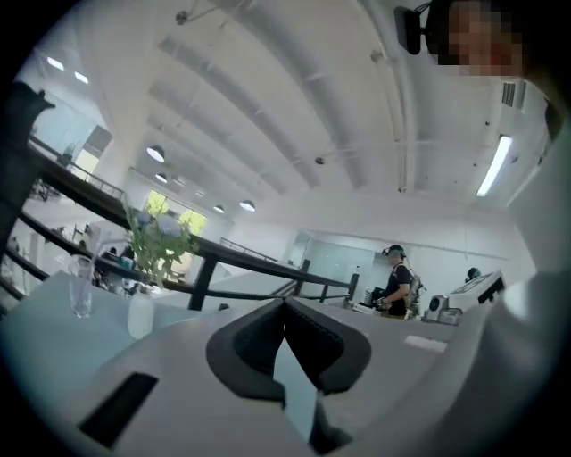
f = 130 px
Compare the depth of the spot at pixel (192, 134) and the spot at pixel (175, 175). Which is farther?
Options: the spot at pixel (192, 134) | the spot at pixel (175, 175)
the spot at pixel (175, 175)
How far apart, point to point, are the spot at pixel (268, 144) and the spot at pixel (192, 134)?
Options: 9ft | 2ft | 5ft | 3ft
9ft
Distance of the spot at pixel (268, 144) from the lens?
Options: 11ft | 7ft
11ft
